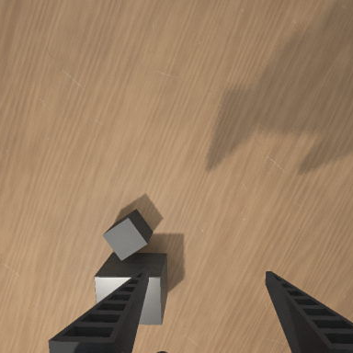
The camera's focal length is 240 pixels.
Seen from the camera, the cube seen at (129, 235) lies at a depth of 19.7 cm.
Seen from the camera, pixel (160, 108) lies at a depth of 20.6 cm.
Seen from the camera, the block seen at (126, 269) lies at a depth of 19.7 cm.
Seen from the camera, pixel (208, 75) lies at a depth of 19.9 cm.
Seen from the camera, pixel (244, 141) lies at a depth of 20.4 cm.
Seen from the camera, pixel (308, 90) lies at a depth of 19.4 cm.
